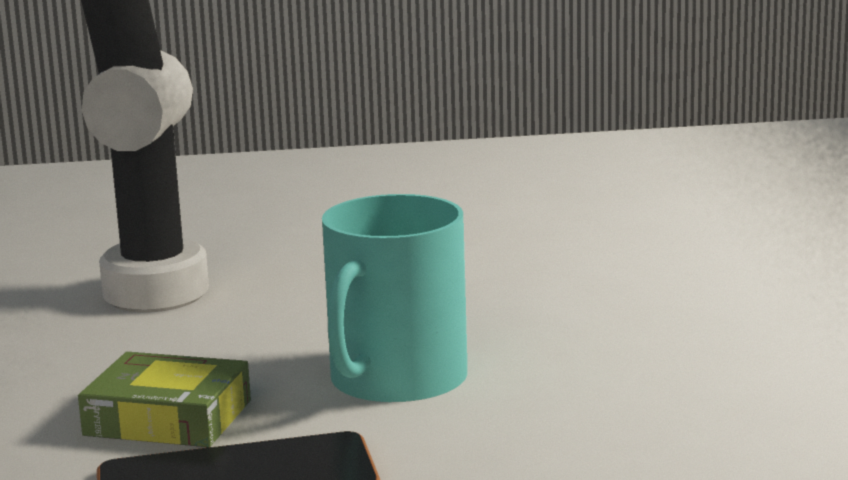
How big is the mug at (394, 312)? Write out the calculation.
Physical size ≈ 14.2 cm
Edges: (392, 194), (397, 401)
Size in pixels = √((397 - 392)² + (401 - 194)²) = 207 px
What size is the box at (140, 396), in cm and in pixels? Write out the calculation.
Physical size ≈ 10.2 cm
Edges: (80, 392), (245, 405)
Size in pixels = √((245 - 80)² + (405 - 392)²) = 166 px
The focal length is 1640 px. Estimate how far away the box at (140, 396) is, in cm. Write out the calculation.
Depth = focal length · physical size / size in pixels = 1640 · 10.2 / 166 = 100.8 cm
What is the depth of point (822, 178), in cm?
146.3
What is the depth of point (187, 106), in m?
1.211
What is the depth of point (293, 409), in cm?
103.4
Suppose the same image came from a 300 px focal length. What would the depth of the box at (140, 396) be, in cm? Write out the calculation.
Depth = focal length · physical size / size in pixels = 300 · 10.2 / 166 = 18.4 cm
